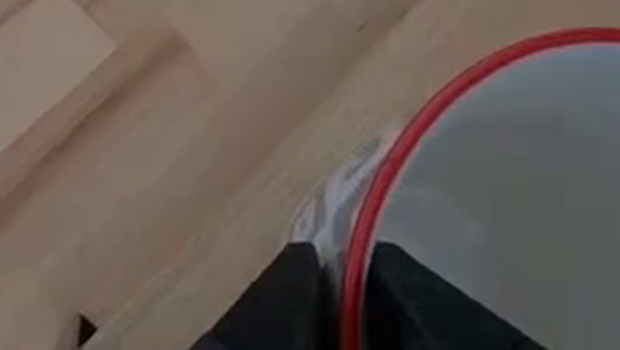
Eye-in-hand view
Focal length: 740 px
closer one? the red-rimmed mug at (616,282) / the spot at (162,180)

The red-rimmed mug at (616,282)

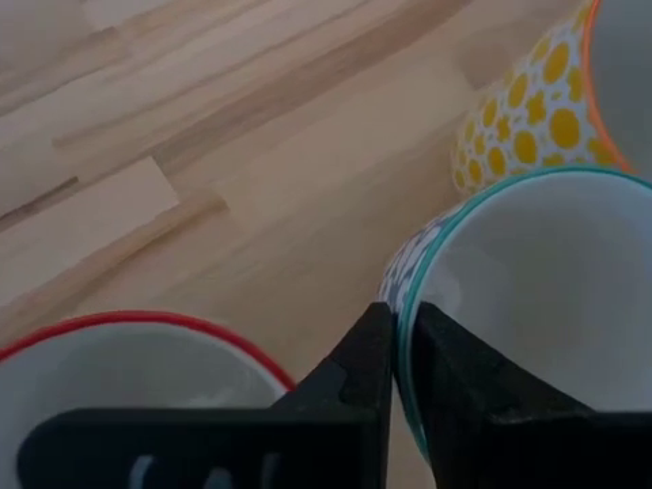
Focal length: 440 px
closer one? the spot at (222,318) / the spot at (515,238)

The spot at (515,238)

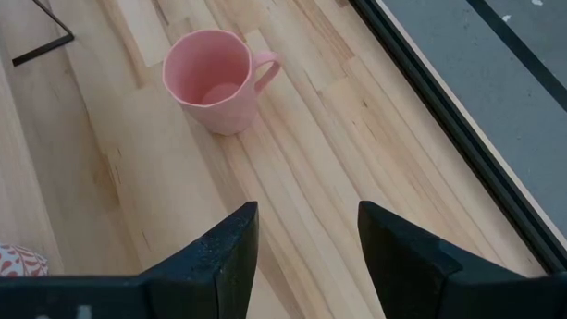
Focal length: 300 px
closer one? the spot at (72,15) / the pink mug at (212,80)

The pink mug at (212,80)

